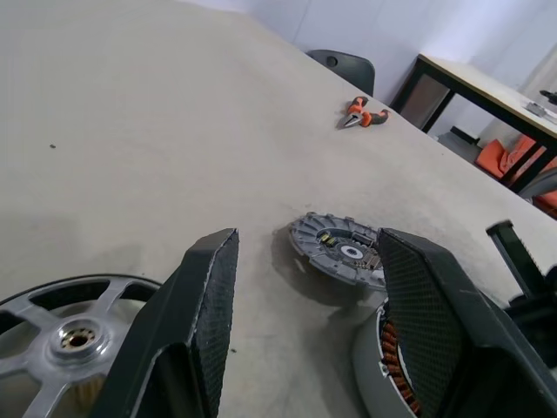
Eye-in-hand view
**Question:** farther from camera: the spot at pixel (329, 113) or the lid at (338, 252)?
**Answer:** The spot at pixel (329, 113).

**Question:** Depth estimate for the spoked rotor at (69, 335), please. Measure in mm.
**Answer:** About 116 mm.

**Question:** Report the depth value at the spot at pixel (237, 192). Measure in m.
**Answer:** Its depth is about 0.256 m.

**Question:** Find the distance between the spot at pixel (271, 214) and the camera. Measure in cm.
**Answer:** I'd say 25.2 cm.

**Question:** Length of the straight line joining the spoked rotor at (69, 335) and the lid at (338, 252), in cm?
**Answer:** Around 16.0 cm, point to point.

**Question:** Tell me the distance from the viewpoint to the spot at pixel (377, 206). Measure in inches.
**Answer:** I'd say 12.8 in.

